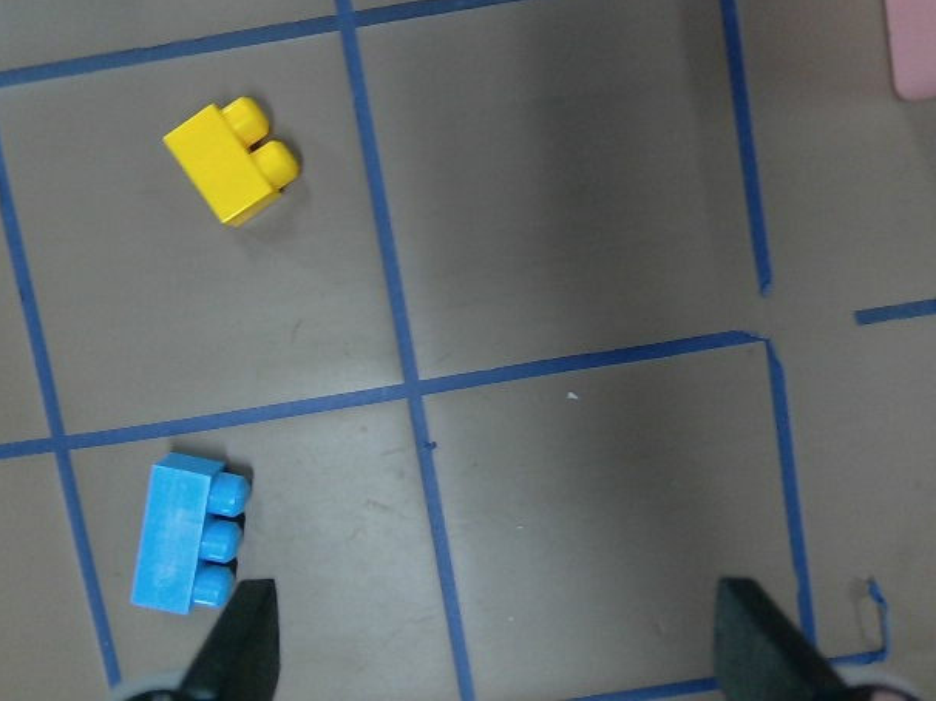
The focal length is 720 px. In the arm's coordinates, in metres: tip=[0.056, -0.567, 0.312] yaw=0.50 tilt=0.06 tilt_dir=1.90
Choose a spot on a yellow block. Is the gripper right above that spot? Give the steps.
Yellow block: at (241, 176)
Going straight down, the gripper lands at: (464, 393)
Offset right in the image: about -0.131 m
Offset up in the image: about 0.139 m
Image right, in the arm's axes = (cos(yaw), sin(yaw)) = (cos(0.50), sin(0.50)) = (0.878, 0.479)
Image up, in the arm's axes = (-sin(yaw), cos(yaw)) = (-0.479, 0.878)
Move = offset right * image right + offset up * image up = -0.131 * (0.878, 0.479) + 0.139 * (-0.479, 0.878) = (-0.182, 0.059) m
Target = tip + move = (0.056, -0.567) + (-0.182, 0.059) = (-0.126, -0.508) m
Distance to move = sqrt((-0.182)^2 + 0.059^2) = 0.191 m
Lined up (within 0.02 m)? 0.191 >= 0.02, so no
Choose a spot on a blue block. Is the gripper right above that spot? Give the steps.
Blue block: at (186, 542)
Going straight down, the gripper lands at: (464, 393)
Offset right in the image: about -0.179 m
Offset up in the image: about -0.088 m
Image right, in the arm's axes = (cos(yaw), sin(yaw)) = (cos(0.50), sin(0.50)) = (0.878, 0.479)
Image up, in the arm's axes = (-sin(yaw), cos(yaw)) = (-0.479, 0.878)
Move = offset right * image right + offset up * image up = -0.179 * (0.878, 0.479) + (-0.088) * (-0.479, 0.878) = (-0.115, -0.163) m
Target = tip + move = (0.056, -0.567) + (-0.115, -0.163) = (-0.059, -0.730) m
Distance to move = sqrt((-0.115)^2 + (-0.163)^2) = 0.199 m
Lined up (within 0.02 m)? 0.199 >= 0.02, so no
